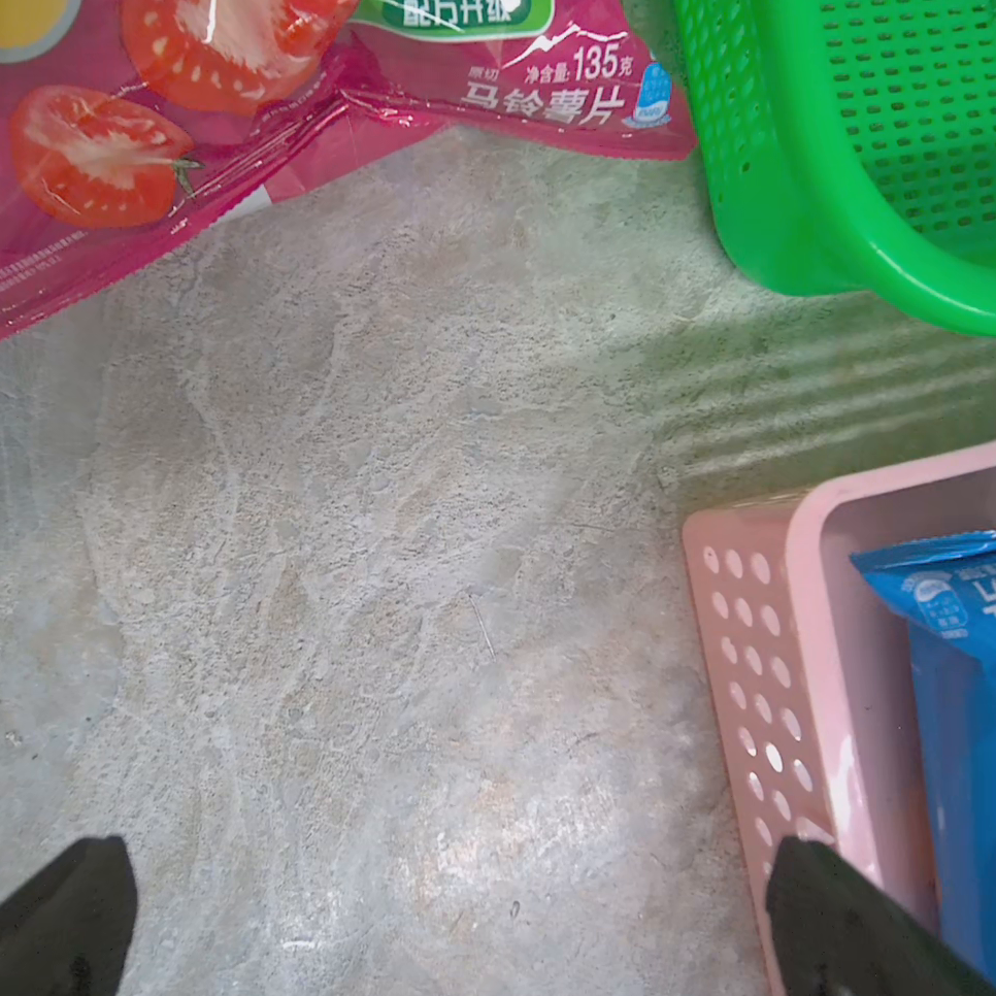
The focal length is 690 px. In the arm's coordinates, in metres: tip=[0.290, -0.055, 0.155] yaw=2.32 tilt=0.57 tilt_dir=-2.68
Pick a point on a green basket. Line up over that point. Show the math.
Green basket: pixel (884, 250)
Spot straight below the gripper: (379, 658)
Gap right in the image ~ 0.109 m
Gap up in the image ~ 0.103 m
Image right, in the arm's axes = (cos(yaw), sin(yaw)) = (cos(2.32), sin(2.32)) = (-0.681, 0.732)
Image up, in the arm's axes = (-sin(yaw), cos(yaw)) = (-0.732, -0.681)
Move = gap right * image right + gap up * image up = 0.109 * (-0.681, 0.732) + 0.103 * (-0.732, -0.681) = (-0.150, 0.010) m
New position = tip + move = (0.290, -0.055) + (-0.150, 0.010) = (0.140, -0.045) m
Distance to move = sqrt((-0.150)**2 + 0.010**2) = 0.150 m
Lined up before the move (within 0.02 m)? 0.150 >= 0.02, so no
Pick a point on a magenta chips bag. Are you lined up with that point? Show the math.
Magenta chips bag: pixel (239, 35)
Spot straight below the gripper: (379, 658)
Gap right in the image ~ -0.039 m
Gap up in the image ~ 0.146 m
Image right, in the arm's axes = (cos(yaw), sin(yaw)) = (cos(2.32), sin(2.32)) = (-0.681, 0.732)
Image up, in the arm's axes = (-sin(yaw), cos(yaw)) = (-0.732, -0.681)
Move = gap right * image right + gap up * image up = -0.039 * (-0.681, 0.732) + 0.146 * (-0.732, -0.681) = (-0.080, -0.128) m
New position = tip + move = (0.290, -0.055) + (-0.080, -0.128) = (0.210, -0.183) m
Distance to move = sqrt((-0.080)**2 + (-0.128)**2) = 0.151 m
Lined up (within 0.02 m)? 0.151 >= 0.02, so no
